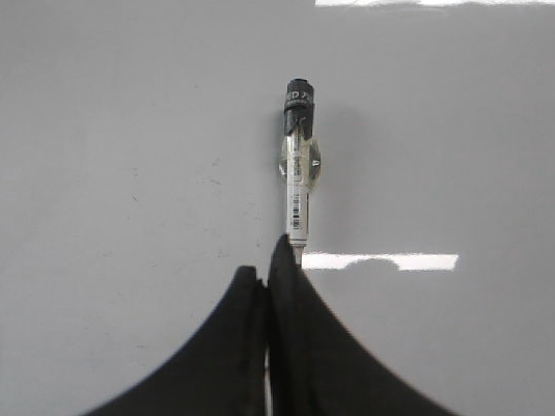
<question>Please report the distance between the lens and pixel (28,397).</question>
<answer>0.330 meters.</answer>
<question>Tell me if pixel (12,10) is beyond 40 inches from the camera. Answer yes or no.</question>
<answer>No.</answer>
